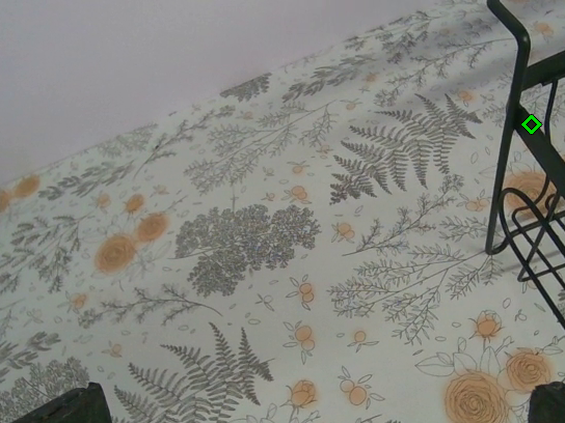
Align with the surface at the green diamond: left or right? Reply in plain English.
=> Should be right.
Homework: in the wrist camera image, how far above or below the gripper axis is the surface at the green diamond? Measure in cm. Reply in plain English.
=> Roughly 3.6 cm up.
